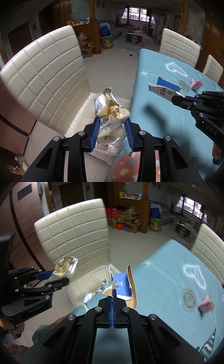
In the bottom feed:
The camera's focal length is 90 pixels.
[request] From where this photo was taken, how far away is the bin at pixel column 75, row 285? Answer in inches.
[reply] 17
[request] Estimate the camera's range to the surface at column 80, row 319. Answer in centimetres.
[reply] 7
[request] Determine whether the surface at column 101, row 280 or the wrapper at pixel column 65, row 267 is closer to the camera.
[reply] wrapper at pixel column 65, row 267
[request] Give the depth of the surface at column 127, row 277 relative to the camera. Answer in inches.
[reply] 6
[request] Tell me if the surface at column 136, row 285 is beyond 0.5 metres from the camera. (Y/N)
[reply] N
